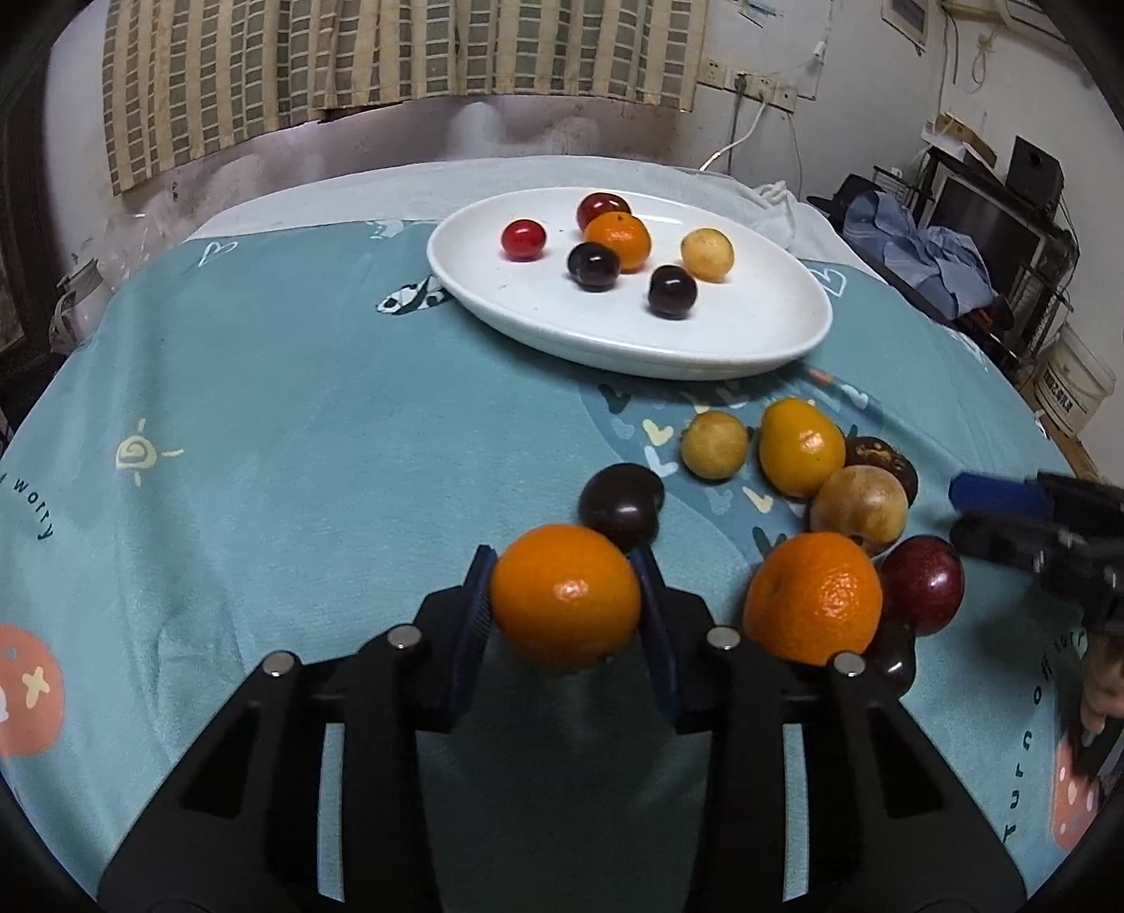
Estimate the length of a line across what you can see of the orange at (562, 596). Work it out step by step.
True span ≈ 3.5 cm
Endpoints: (503, 633), (626, 558)
Apparent span = √((626 − 503)² + (633 − 558)²) = 144 px
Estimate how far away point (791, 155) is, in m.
0.942
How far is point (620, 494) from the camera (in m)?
0.134
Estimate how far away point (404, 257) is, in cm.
27.1
